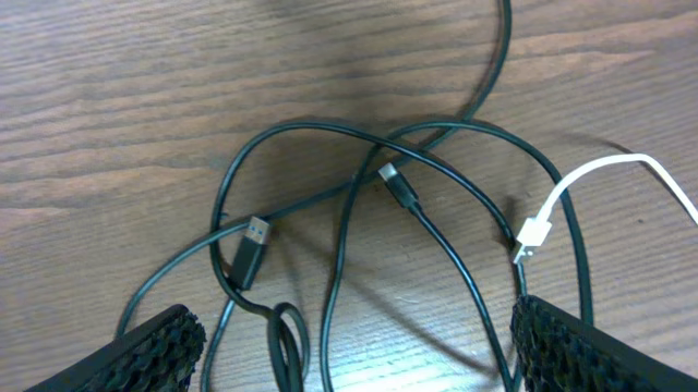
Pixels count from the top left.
- Tell me the distance from the viewpoint to the black USB plug @ (253, 244).
(1) 13cm (2) 19cm (3) 8cm
- 2
- From the image, estimate how long the black USB plug @ (253, 244) really is.
(1) 7cm (2) 1cm (3) 2cm (4) 4cm
- 4
- Before the grasp: does the black USB plug @ (253, 244) fit within a 3cm grip aperture?
(1) Yes (2) No
- 1
